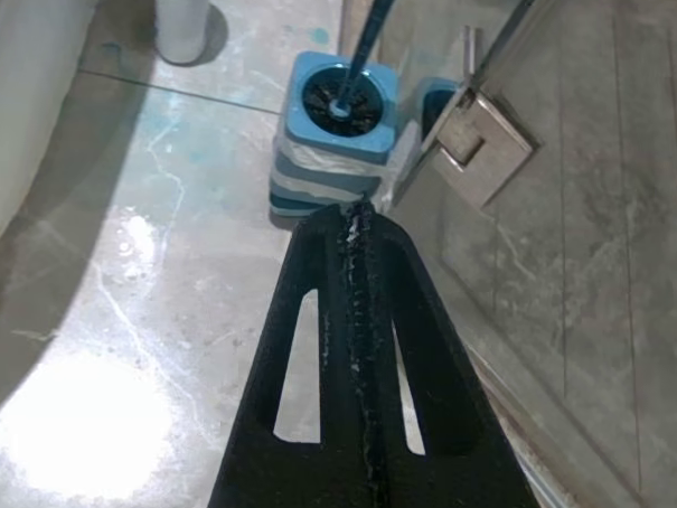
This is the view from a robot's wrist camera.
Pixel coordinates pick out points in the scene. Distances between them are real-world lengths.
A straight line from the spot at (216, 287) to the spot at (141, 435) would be 17.0 cm long.
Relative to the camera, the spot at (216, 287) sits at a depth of 74.7 cm.
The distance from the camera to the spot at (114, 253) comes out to 73.2 cm.
